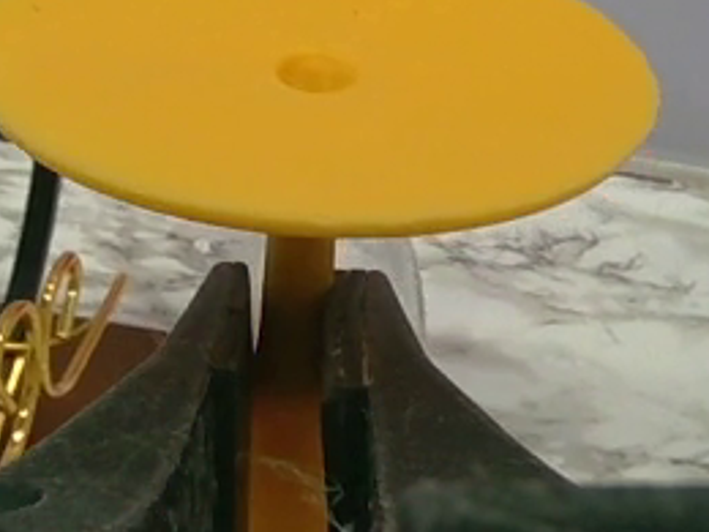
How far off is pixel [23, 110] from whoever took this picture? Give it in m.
Depth: 0.108 m.
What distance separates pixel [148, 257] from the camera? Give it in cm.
Close to 52.3 cm.
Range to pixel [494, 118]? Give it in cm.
It's 11.5 cm away.
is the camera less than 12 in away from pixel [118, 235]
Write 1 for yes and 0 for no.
0
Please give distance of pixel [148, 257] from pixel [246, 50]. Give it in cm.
I'd say 41.0 cm.
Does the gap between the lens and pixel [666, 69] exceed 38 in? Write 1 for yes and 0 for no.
0
